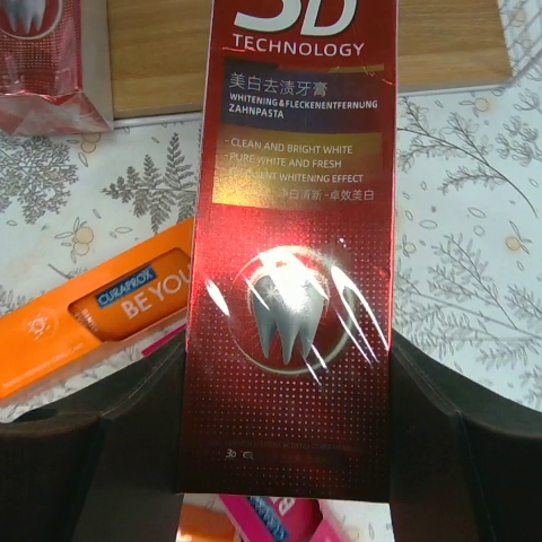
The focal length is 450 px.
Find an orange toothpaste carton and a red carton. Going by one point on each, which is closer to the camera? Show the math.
Orange toothpaste carton: at (89, 318), depth ≈ 21.7 cm
Red carton: at (287, 401), depth ≈ 11.2 cm
Comparison: 11.2 < 21.7
Closer to the camera: red carton
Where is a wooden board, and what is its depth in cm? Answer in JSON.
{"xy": [453, 45], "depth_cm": 26.6}
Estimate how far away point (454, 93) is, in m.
0.277
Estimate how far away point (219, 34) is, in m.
0.127
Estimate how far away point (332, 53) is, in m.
0.128
